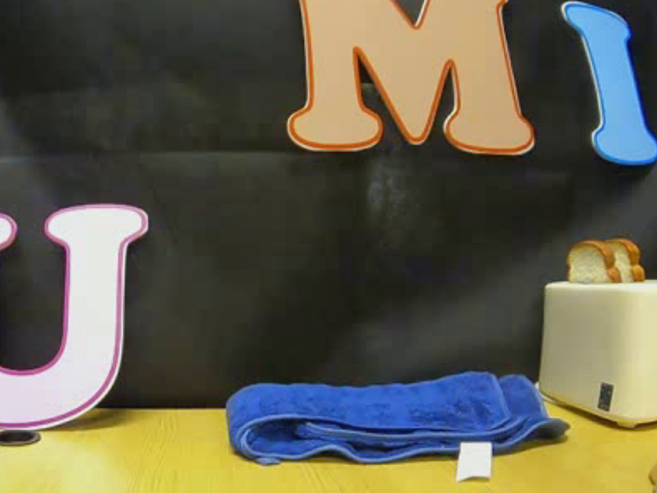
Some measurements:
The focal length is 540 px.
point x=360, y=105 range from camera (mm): 645
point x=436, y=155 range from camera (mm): 684
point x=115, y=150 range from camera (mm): 596
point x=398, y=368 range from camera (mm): 682
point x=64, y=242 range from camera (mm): 577
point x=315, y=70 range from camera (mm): 630
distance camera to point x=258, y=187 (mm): 633
